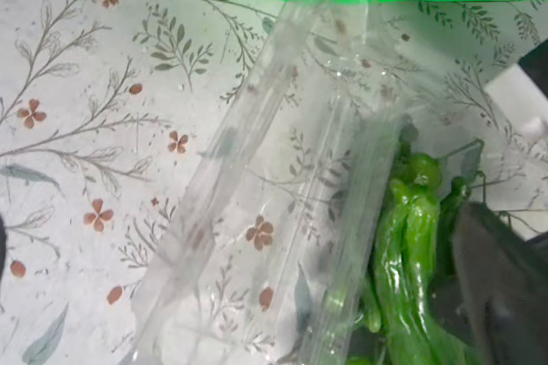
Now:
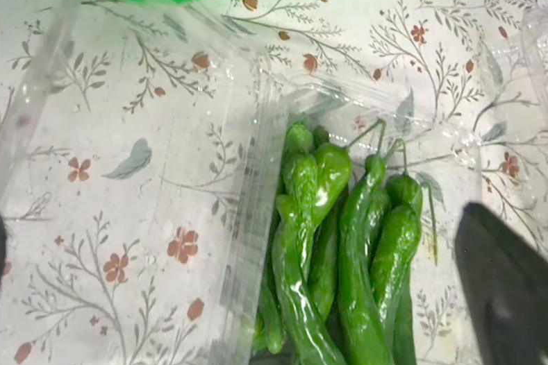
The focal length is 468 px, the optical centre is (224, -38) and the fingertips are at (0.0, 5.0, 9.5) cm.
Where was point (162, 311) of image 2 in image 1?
[236, 290]
